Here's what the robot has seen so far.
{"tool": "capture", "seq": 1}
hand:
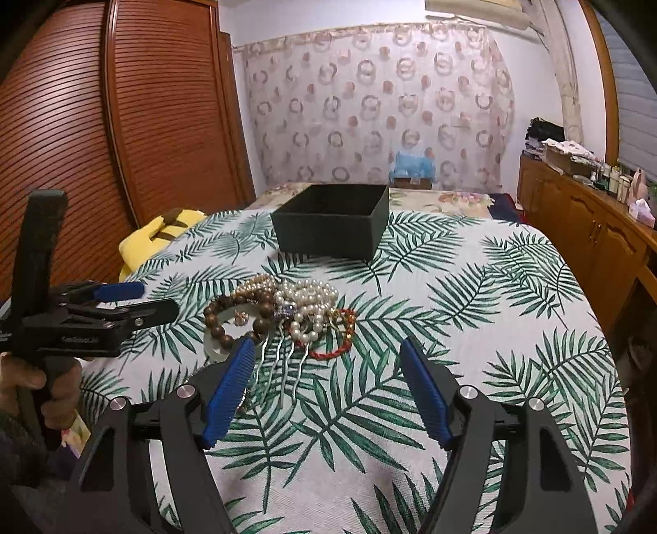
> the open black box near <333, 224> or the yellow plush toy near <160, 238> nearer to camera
the open black box
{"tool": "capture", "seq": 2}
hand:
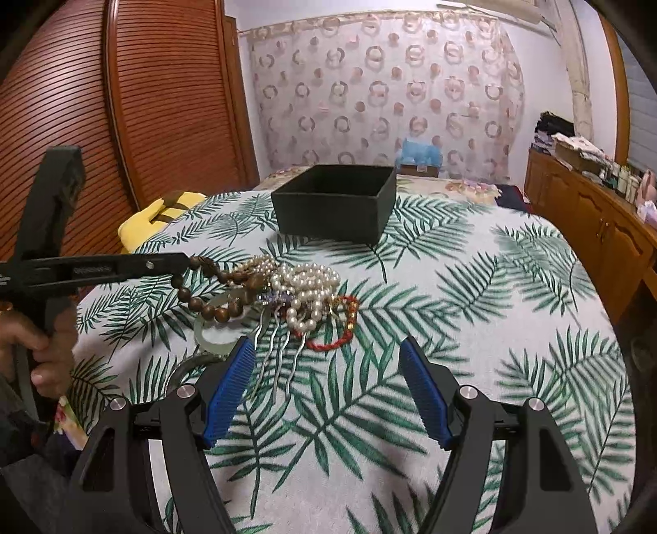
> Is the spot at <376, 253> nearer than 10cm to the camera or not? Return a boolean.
false
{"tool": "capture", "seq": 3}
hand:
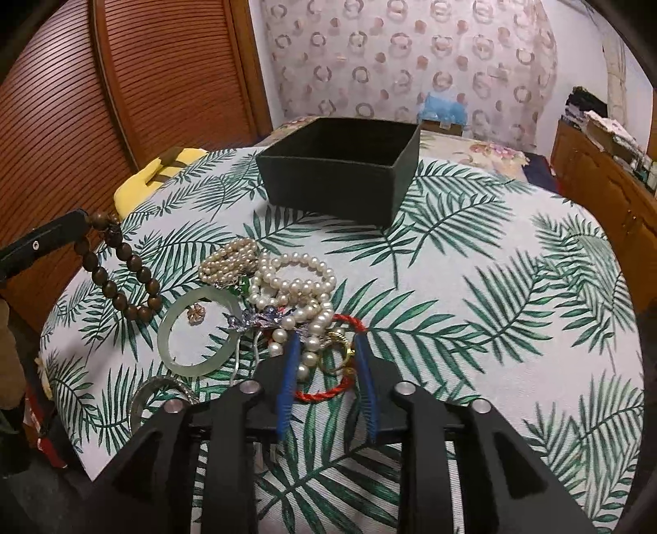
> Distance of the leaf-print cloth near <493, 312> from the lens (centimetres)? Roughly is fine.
14cm
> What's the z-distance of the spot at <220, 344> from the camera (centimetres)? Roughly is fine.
15cm
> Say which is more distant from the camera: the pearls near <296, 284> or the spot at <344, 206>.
the spot at <344, 206>
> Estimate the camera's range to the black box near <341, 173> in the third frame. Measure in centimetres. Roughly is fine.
18cm
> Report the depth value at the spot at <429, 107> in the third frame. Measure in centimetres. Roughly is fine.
148cm
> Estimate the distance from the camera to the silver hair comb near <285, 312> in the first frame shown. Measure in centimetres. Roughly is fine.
22cm
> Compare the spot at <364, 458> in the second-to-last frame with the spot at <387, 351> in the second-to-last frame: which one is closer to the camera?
the spot at <364, 458> in the second-to-last frame
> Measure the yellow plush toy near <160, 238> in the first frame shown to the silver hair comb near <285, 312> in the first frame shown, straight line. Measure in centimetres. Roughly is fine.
67cm
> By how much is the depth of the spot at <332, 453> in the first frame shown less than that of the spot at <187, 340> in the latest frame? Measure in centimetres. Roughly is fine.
3cm
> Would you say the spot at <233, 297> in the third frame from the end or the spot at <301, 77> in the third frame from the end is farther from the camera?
the spot at <301, 77> in the third frame from the end
